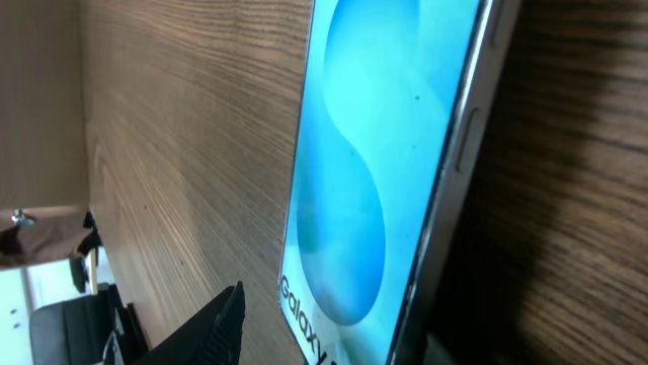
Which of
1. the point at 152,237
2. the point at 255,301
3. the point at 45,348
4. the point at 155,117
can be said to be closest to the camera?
the point at 255,301

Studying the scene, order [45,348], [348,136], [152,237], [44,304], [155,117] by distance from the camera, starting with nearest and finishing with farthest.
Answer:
[348,136] → [155,117] → [152,237] → [45,348] → [44,304]

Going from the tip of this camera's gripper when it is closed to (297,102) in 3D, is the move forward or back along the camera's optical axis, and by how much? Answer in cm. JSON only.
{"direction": "forward", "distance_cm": 3.3}

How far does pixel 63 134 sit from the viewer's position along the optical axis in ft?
2.128

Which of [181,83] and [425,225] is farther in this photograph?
[181,83]

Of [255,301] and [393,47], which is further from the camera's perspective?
[255,301]

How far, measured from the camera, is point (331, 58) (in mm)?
93

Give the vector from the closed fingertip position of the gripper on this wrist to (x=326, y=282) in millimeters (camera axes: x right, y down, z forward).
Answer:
(2, -4, 5)

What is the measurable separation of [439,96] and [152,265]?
13.68 inches

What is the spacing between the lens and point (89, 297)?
236.0 centimetres

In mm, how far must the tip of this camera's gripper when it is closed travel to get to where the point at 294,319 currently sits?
28

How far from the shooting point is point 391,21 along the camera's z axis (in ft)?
0.246

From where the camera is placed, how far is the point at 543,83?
6.5cm

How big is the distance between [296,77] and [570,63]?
0.288 ft

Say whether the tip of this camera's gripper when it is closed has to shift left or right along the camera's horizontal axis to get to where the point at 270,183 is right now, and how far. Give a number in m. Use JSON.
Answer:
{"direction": "left", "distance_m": 0.022}

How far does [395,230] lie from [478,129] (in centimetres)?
2.8

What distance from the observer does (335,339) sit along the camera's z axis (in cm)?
9.6

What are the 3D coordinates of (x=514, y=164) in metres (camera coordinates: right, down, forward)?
(0.042, -0.004, 0.071)

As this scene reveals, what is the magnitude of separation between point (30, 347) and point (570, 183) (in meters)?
3.360

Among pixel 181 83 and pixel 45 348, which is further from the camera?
pixel 45 348

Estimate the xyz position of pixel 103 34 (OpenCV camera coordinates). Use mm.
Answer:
(-276, -186, 413)

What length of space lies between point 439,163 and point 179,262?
0.808ft

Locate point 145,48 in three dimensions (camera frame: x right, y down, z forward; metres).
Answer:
(-0.149, -0.113, 0.277)

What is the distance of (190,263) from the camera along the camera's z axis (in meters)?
0.241

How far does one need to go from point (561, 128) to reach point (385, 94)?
3.6 cm

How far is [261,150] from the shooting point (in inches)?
5.91

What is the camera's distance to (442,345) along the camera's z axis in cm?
6.2
